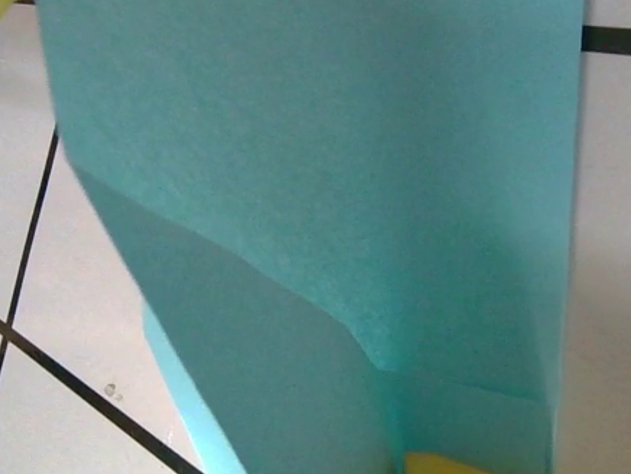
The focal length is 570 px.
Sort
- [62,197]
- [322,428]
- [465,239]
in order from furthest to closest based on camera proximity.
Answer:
[62,197] → [465,239] → [322,428]

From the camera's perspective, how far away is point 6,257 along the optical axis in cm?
18.5

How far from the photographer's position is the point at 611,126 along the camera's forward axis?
82mm

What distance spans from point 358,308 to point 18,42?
161 millimetres

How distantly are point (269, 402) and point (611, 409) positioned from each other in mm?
49

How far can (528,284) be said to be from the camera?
84 mm

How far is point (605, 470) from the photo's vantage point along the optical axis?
75 millimetres

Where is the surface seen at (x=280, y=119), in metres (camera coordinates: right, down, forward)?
(-0.007, -0.023, 0.114)

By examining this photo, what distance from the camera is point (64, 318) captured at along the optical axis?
0.529 ft

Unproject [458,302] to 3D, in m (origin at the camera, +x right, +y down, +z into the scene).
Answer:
(0.023, 0.010, 0.090)

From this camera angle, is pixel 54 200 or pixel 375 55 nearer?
pixel 375 55

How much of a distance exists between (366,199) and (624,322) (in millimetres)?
46

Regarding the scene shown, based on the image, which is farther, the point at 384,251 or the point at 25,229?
the point at 25,229

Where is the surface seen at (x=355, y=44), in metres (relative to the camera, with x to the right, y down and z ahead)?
(0.007, -0.035, 0.105)

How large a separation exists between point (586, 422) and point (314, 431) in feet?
0.132

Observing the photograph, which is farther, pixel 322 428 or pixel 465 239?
pixel 465 239

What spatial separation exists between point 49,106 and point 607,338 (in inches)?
6.56

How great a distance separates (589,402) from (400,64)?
2.48 inches

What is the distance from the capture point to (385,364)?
96 millimetres

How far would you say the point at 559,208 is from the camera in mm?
84

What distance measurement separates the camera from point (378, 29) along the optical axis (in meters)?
0.103

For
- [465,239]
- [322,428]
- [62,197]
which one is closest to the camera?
[322,428]

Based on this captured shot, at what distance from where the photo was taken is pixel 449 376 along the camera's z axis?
0.089 metres
